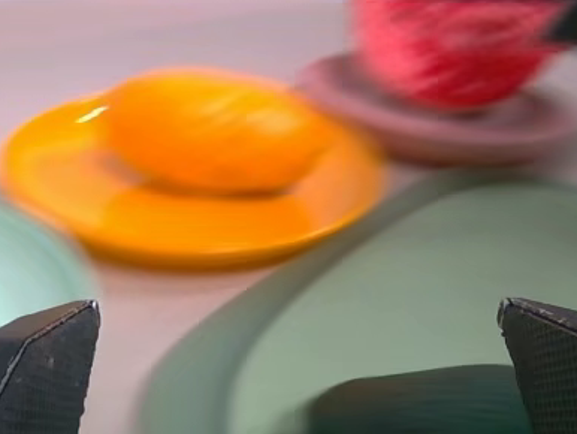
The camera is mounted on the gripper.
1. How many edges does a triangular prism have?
Nine edges
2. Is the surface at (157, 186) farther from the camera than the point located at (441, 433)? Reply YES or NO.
YES
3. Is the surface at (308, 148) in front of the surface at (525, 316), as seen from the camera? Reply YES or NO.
NO
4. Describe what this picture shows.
A blurry close-up from a gripper shows several colored plates on a pale surface, with a rounded orange item, a red item and a dark green item on them.
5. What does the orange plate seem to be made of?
It seems to be made of smooth, shiny plastic.
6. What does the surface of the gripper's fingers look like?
The dark fingers have a fine, grid-like texture.
